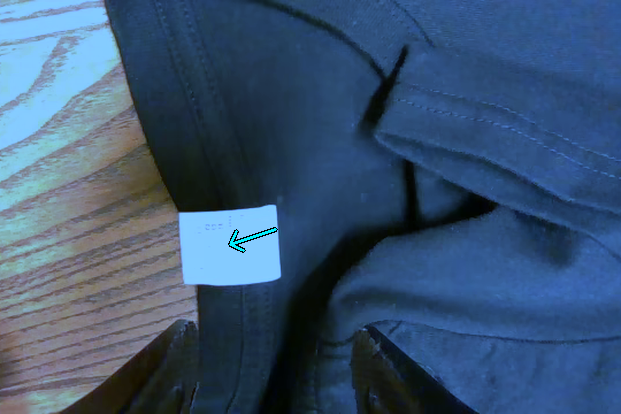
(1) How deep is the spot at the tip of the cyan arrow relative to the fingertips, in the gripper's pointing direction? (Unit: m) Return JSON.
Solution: {"estimate_m": 0.04}
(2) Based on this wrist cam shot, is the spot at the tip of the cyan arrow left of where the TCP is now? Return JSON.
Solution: {"estimate": true}
